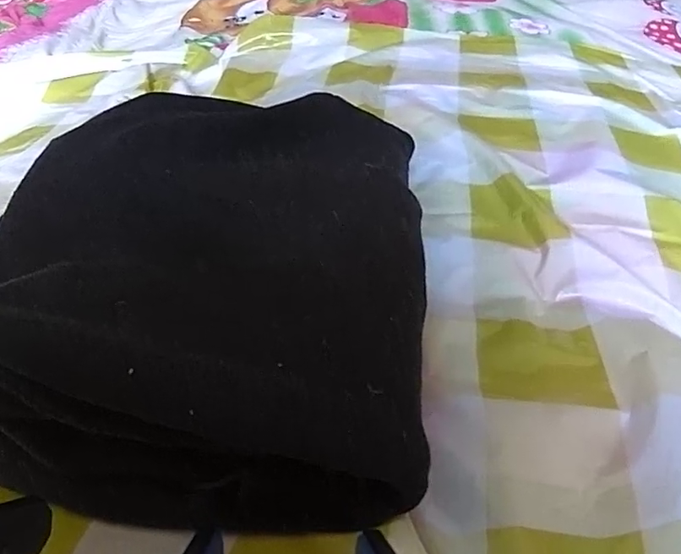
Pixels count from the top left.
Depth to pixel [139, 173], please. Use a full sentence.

Along the camera's viewing axis, pixel [139, 173] is 0.286 m out.

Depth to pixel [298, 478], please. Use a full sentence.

Along the camera's viewing axis, pixel [298, 478] is 0.191 m out.

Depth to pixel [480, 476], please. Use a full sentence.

Along the camera's viewing axis, pixel [480, 476] is 0.207 m out.

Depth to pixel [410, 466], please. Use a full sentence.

Along the camera's viewing axis, pixel [410, 466] is 0.180 m out.

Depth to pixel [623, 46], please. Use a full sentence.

Along the camera's viewing axis, pixel [623, 46] is 0.617 m out.

